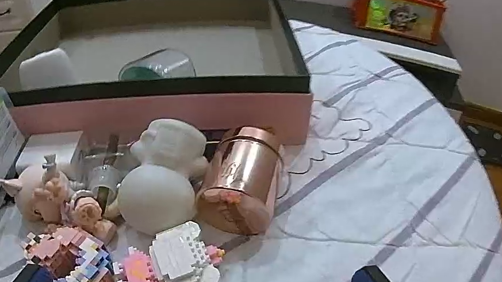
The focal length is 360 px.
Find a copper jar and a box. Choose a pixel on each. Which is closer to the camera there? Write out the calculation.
Copper jar: pixel (236, 196), depth: about 19.0 cm
Box: pixel (412, 17), depth: about 98.7 cm
Comparison: 19.0 < 98.7
Closer: copper jar
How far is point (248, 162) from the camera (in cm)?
20.2
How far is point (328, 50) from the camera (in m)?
0.355
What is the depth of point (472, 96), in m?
1.276
